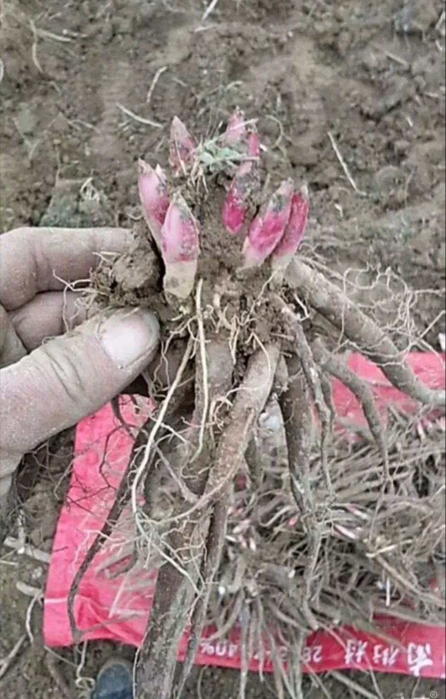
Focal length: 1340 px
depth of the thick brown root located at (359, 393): 45.3 centimeters
